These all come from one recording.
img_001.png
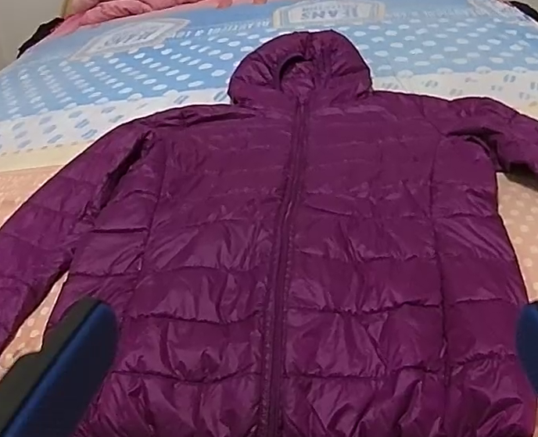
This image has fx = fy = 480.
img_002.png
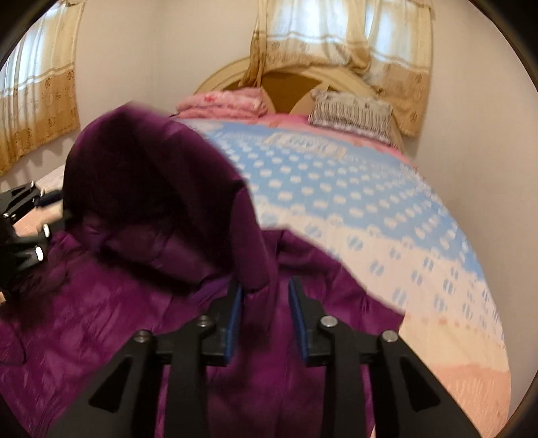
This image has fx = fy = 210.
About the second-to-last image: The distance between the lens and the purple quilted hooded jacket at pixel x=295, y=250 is 17.4 inches.
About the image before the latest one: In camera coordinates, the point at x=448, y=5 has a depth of 45.0 inches.
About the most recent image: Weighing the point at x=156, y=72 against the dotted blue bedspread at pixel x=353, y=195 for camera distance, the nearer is the dotted blue bedspread at pixel x=353, y=195.
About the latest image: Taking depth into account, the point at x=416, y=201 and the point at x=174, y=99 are 84.2 inches apart.
